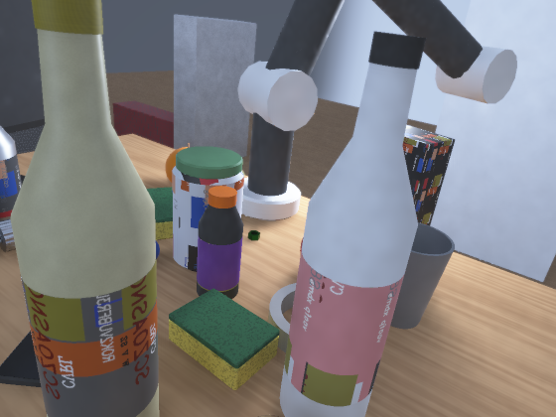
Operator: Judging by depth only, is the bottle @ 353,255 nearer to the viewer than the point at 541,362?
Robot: Yes.
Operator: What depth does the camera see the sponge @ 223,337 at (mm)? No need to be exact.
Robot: 375mm from the camera.
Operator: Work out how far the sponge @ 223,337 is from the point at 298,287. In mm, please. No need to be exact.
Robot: ~114mm
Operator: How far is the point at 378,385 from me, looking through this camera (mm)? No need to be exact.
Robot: Estimated at 382mm.
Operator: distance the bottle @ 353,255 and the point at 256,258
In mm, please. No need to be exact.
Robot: I'd say 315mm.
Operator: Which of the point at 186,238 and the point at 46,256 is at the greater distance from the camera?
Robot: That's the point at 186,238.
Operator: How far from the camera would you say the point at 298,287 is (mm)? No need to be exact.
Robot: Around 301mm.
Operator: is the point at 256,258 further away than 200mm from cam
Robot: Yes.
